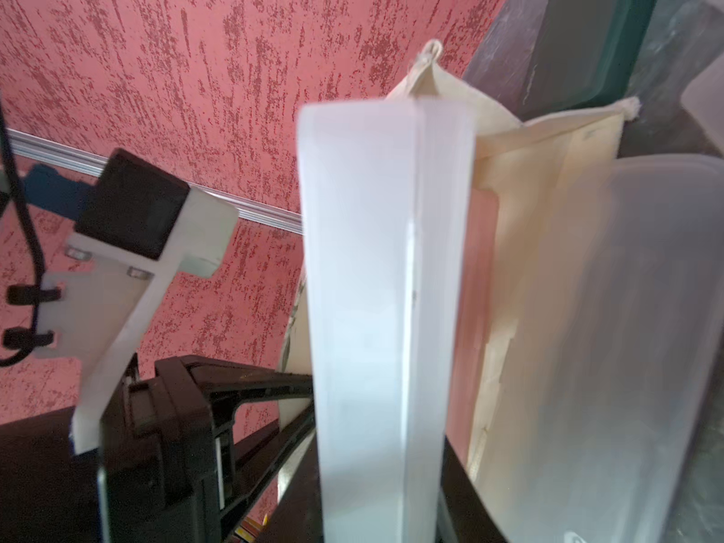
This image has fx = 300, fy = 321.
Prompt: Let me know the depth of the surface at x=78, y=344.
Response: Approximately 111mm.

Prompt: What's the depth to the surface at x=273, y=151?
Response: Approximately 623mm.

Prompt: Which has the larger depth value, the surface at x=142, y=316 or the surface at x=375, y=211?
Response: The surface at x=142, y=316.

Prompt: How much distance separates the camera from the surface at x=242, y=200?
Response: Approximately 763mm.

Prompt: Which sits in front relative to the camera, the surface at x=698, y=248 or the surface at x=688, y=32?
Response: The surface at x=698, y=248.

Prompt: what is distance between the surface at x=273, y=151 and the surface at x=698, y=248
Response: Approximately 633mm.

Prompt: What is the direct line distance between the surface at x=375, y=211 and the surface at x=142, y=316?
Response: Approximately 109mm.

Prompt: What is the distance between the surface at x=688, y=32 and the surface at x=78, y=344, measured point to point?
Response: Approximately 306mm.

